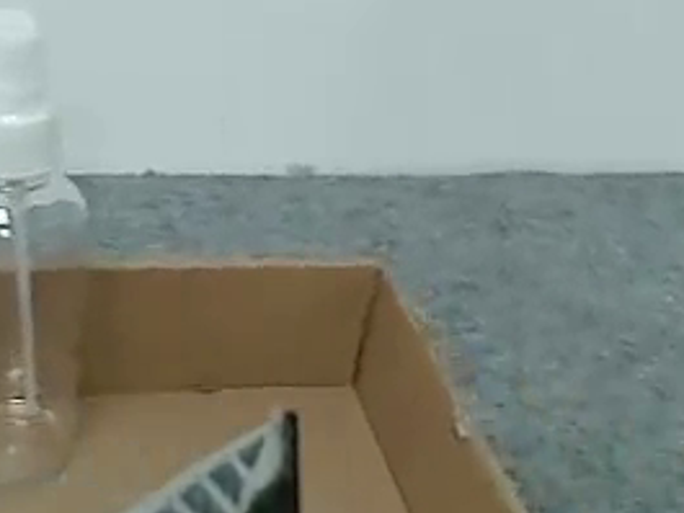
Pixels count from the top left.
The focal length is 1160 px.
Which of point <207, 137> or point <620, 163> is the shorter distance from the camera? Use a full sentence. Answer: Out of point <207, 137> and point <620, 163>, closest to the camera is point <207, 137>.
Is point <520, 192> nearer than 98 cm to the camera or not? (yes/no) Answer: Yes.
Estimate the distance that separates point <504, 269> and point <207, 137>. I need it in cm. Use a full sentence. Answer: Going straight from point <504, 269> to point <207, 137> covers 14.9 cm.
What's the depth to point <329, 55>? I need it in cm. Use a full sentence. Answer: Point <329, 55> has a depth from the camera of 53.7 cm.
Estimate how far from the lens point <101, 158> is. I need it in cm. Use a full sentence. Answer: Point <101, 158> lies at roughly 53.0 cm from the camera.
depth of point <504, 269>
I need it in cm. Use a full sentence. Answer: The depth of point <504, 269> is 52.0 cm.
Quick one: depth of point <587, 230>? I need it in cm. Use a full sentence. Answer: Point <587, 230> has a depth from the camera of 56.5 cm.
